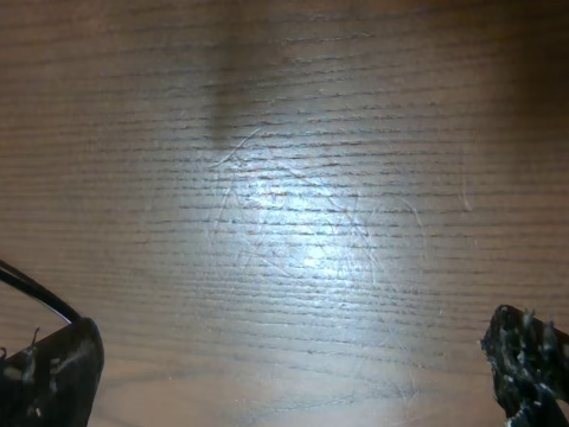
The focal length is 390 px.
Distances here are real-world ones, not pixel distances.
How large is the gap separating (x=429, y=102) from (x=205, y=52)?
2.71 inches

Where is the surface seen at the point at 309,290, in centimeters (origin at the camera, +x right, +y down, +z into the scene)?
(1.1, 3.2, 15.9)

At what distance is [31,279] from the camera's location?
0.182m

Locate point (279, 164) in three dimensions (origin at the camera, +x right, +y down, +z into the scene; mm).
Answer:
(-2, -17, 132)

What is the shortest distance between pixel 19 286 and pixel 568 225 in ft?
0.767

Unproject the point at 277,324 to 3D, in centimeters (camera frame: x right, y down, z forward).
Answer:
(-0.3, 5.0, 17.3)

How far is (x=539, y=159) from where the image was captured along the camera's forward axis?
0.117m

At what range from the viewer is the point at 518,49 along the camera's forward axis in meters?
0.103

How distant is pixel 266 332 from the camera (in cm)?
17.7

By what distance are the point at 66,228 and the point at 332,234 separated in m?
0.111

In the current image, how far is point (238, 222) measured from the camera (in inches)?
5.78

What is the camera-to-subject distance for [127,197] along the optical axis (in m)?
0.148

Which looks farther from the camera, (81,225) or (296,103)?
(81,225)

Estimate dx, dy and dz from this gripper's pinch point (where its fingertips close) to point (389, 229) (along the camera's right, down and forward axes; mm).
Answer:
(38, -29, 43)

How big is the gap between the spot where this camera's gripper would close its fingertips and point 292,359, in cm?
9.6

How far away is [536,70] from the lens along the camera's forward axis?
0.105m

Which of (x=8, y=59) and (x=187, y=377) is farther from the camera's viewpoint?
(x=187, y=377)

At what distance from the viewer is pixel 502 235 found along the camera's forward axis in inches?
5.24

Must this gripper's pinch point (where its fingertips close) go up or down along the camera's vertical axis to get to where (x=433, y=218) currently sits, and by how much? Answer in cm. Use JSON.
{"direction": "up", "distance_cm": 3.3}

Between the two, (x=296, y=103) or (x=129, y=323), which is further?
(x=129, y=323)

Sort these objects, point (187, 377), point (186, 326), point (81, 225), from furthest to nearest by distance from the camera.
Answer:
point (187, 377)
point (186, 326)
point (81, 225)

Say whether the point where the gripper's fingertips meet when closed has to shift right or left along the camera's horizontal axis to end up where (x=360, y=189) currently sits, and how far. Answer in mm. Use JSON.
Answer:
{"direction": "right", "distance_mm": 27}

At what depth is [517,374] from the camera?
8.4 cm

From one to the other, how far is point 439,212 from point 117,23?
11.9 centimetres

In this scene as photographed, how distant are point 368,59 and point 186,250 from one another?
10.0 centimetres

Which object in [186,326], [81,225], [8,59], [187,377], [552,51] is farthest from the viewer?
[187,377]
